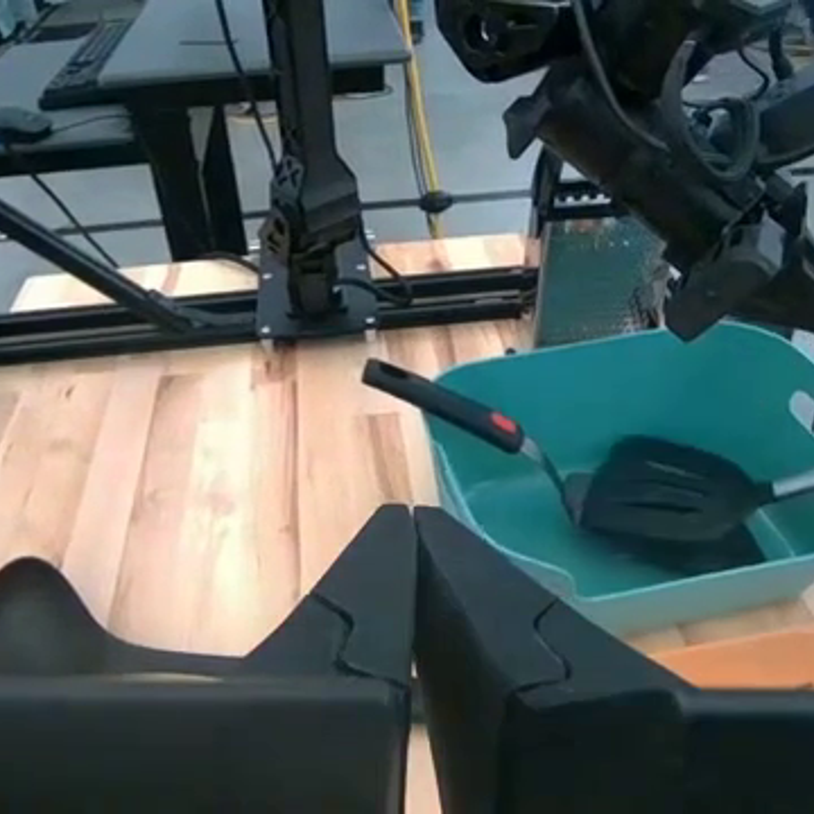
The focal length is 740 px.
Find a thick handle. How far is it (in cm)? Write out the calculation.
Pixel: (399, 383)
Opposite edges: (365, 366), (524, 443)
Apparent span = √((524 - 365)² + (443 - 366)²) = 177 px
Real span ≈ 11.8 cm
Depth = focal length × real span / apparent span = 740 × 11.8 / 177 = 49.3 cm
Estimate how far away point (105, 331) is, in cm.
78.6
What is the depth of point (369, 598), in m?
0.074
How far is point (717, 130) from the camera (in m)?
0.364
